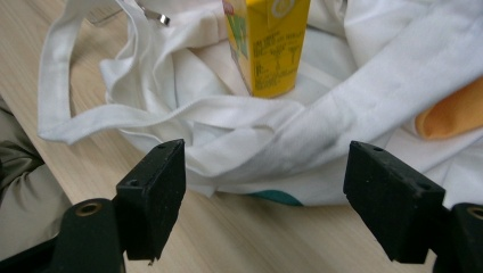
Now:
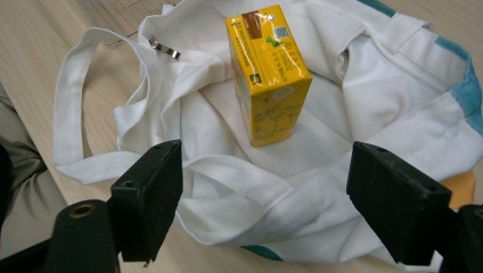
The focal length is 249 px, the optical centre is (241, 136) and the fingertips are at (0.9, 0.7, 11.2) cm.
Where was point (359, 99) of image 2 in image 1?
[364, 34]
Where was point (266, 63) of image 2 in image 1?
out of view
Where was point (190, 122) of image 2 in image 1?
[186, 84]
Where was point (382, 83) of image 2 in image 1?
[387, 14]
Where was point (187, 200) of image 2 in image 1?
[189, 149]
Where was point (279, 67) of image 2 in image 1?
out of view
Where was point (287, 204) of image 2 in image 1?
[300, 123]
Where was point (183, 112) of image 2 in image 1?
[178, 74]
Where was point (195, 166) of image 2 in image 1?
[192, 114]
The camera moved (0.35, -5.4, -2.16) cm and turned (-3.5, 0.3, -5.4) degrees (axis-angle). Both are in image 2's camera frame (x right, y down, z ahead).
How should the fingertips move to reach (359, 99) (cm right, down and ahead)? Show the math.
Same point in image 1: (364, 34)
Lens distortion: small
With the camera's turn undone = (364, 34) rotated by (3.5, -0.3, 5.4) degrees = (376, 29)
Parallax in y = 29 − 99 = -70 px
Pixels from centre = 29 − 136 = -107 px
Depth = (focal length × move down − pixels from centre × move ahead) ÷ parallax = (249 × (-5.4) − (-107) × (-2.16)) ÷ (-70) = (-1344.6 − 231.12) ÷ (-70) = -1575.72 ÷ (-70) = 22.5 cm
Right of the camera = (x − centre x) × depth ÷ focal length = (359 − 241) × 22.5 ÷ 249 = 10.7 cm
Down from the camera = (y − centre y) × depth ÷ focal length = (99 − 136) × 22.5 ÷ 249 = -3.3 cm
From the fingertips = (right, down, depth) − fingertips = (10.7, -3.3, 22.5) − (0.9, 0.7, 11.2) = (9.8, -4.0, 11.3) cm
If I closed now, would that point be between the fingertips? no
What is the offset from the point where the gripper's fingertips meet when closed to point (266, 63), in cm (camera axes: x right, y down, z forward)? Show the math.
Same point in image 1: out of view, so can't triangulate
Depth by eye ≈ 15.6 cm
Right of the camera = (x − centre x) × depth ÷ focal length = (266 − 241) × 15.6 ÷ 249 = 1.6 cm
Down from the camera = (y − centre y) × depth ÷ focal length = (63 − 136) × 15.6 ÷ 249 = -4.6 cm
From the fingertips = (right, down, depth) − fingertips = (1.6, -4.6, 15.6) − (0.9, 0.7, 11.2) = (0.7, -5.3, 4.4) cm
If I closed now, would that point be between the fingertips? no
